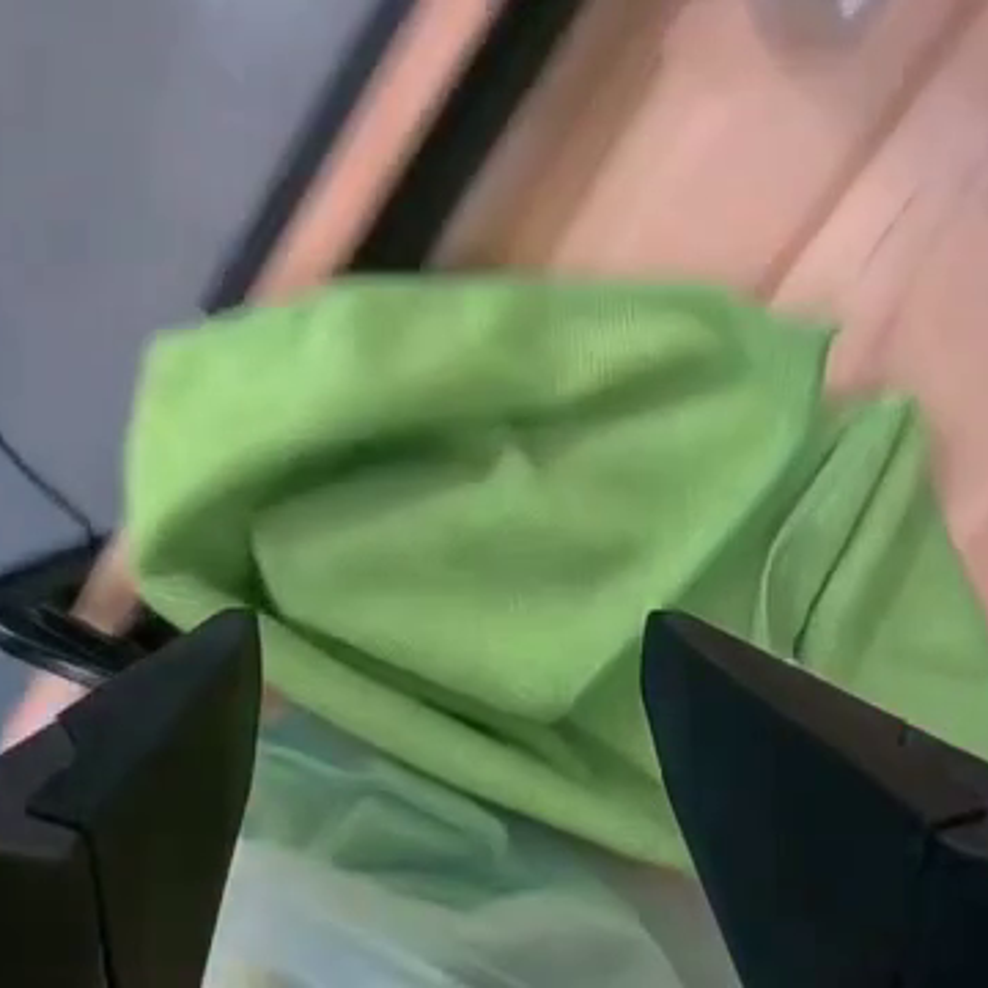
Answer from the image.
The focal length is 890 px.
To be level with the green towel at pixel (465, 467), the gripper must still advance 165 millimetres.
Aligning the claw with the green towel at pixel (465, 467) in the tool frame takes 15 millimetres to the right and 29 millimetres down.
